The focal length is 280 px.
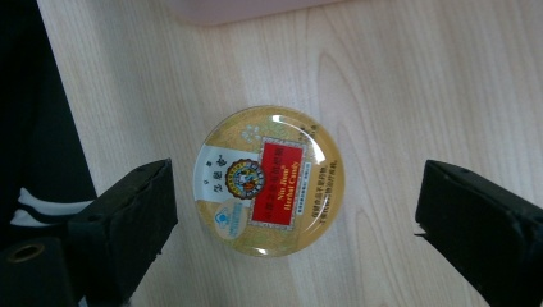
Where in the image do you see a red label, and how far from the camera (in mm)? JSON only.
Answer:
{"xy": [269, 179], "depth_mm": 126}

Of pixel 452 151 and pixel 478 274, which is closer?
pixel 478 274

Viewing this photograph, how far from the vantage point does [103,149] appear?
140 mm

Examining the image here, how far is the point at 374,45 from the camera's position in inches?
6.05

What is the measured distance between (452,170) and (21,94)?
0.258m

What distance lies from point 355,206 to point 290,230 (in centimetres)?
4.8

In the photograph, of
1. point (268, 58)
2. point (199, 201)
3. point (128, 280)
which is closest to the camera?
point (128, 280)

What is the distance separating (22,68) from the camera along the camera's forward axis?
0.621 feet

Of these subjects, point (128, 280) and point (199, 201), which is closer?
point (128, 280)

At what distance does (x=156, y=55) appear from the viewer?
141mm

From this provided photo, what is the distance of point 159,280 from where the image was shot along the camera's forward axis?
0.146 meters

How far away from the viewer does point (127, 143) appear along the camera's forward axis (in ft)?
0.462

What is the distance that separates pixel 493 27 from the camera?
161 millimetres

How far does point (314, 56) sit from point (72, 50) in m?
0.122

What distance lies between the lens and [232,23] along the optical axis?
0.144 meters

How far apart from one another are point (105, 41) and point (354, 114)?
134 millimetres

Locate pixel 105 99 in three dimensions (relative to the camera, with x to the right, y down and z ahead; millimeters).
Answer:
(-83, -27, 139)

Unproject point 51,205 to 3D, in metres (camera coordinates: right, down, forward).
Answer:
(-0.173, 0.041, 0.218)
